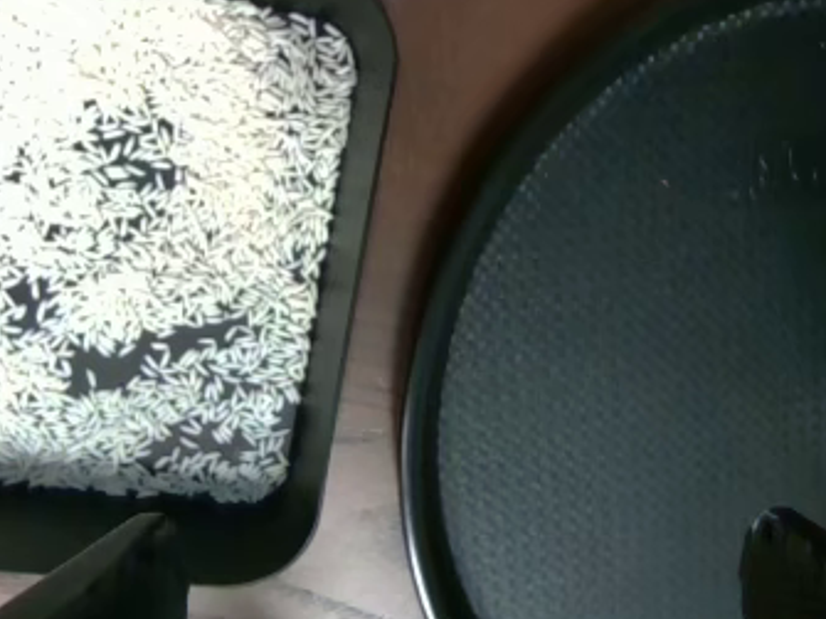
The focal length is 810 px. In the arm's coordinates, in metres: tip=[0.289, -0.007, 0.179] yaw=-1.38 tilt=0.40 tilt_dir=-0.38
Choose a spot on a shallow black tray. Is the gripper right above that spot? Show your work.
Shallow black tray: at (351, 270)
Going straight down, the gripper lands at: (348, 303)
Gap right in the picture ≈ 0.001 m
Gap up in the picture ≈ 0.011 m
Picture right, in the arm's axes = (cos(yaw), sin(yaw)) = (cos(-1.38), sin(-1.38)) = (0.190, -0.982)
Picture up, in the arm's axes = (-sin(yaw), cos(yaw)) = (0.982, 0.190)
Move = gap right * picture right + gap up * picture up = 0.001 * (0.190, -0.982) + 0.011 * (0.982, 0.190) = (0.011, 0.001) m
Goal = tip + move = (0.289, -0.007) + (0.011, 0.001) = (0.300, -0.006) m
Length of the move = sqrt(0.011^2 + 0.001^2) = 0.011 m
Lined up (within 0.02 m)? 0.011 < 0.02, so yes
